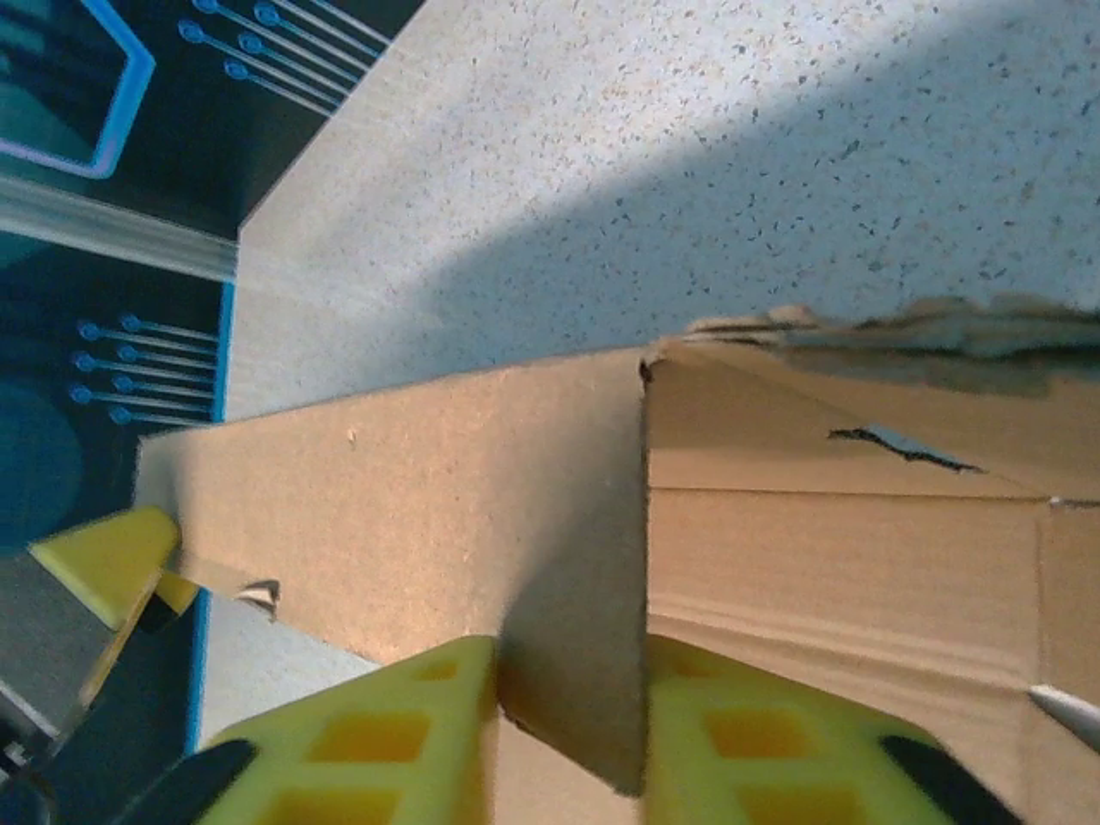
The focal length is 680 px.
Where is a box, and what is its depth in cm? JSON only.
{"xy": [872, 519], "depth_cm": 20.5}
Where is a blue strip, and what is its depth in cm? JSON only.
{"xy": [227, 291], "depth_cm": 83.9}
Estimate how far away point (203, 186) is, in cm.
71.2
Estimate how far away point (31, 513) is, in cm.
67.6
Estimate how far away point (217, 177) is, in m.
0.695
